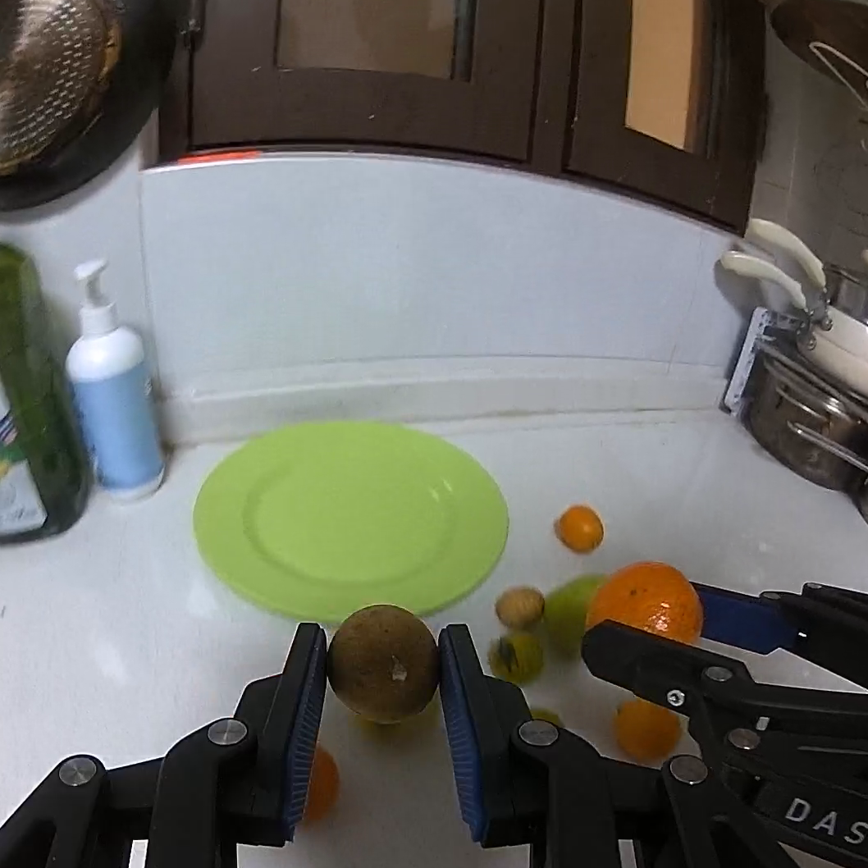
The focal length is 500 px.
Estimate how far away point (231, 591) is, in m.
0.305
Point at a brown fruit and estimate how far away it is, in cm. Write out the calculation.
Location: (382, 664)
Edges: (383, 605), (383, 724)
Span in pixels = 724 - 605 = 119 px
Real span ~ 2.8 cm
Distance from the camera = focal length * real span / span in pixels = 500 * 2.8 / 119 = 11.8 cm
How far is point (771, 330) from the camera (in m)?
0.498
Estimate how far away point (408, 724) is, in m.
0.241
